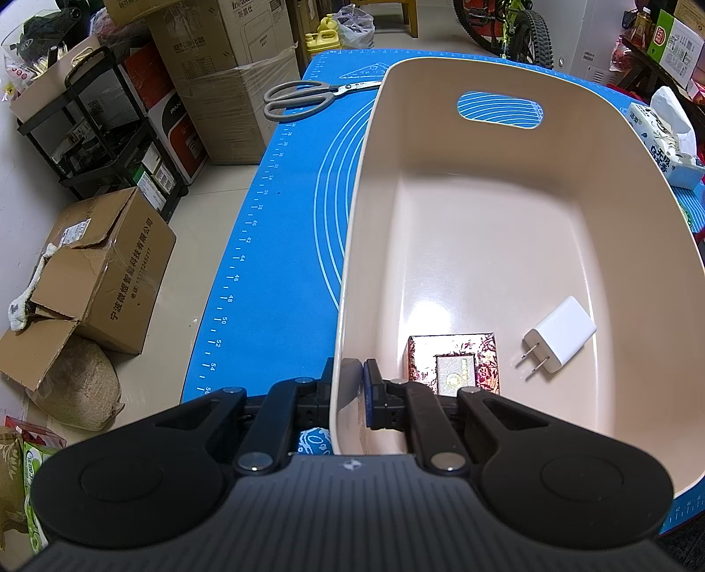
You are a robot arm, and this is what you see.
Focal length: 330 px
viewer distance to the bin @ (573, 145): 22.9 centimetres
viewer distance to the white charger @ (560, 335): 19.1 centimetres
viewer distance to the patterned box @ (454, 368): 17.5 centimetres
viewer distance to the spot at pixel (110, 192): 69.9 centimetres
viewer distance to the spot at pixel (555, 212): 26.3 centimetres
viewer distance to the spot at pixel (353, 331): 12.8 centimetres
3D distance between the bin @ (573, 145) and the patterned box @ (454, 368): 23.0 centimetres
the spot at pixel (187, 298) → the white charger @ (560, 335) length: 80.9 centimetres
